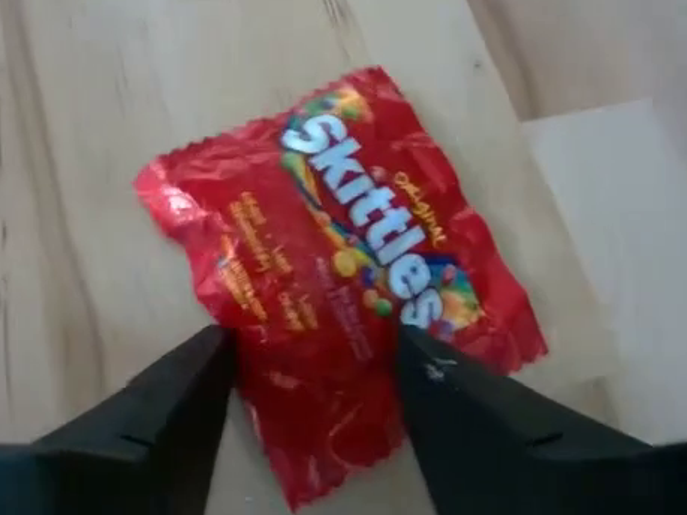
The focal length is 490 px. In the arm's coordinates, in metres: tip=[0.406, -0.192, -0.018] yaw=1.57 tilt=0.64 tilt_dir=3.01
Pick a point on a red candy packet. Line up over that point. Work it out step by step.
Red candy packet: pixel (324, 223)
Going straight down, the gripper lands at: (317, 350)
Gap right in the image ≈ -0.002 m
Gap up in the image ≈ 0.023 m
Image right, in the arm's axes = (cos(yaw), sin(yaw)) = (cos(1.57), sin(1.57)) = (0.001, 1.000)
Image up, in the arm's axes = (-sin(yaw), cos(yaw)) = (-1.000, 0.001)
Move = gap right × image right + gap up × image up = -0.002 × (0.001, 1.000) + 0.023 × (-1.000, 0.001) = (-0.023, -0.002) m
Goal = tip + move = (0.406, -0.192) + (-0.023, -0.002) = (0.383, -0.194) m
Length of the move = √((-0.023)² + (-0.002)²) = 0.023 m
Lined up to begin with (within 0.02 m)? 0.023 ≥ 0.02, so no
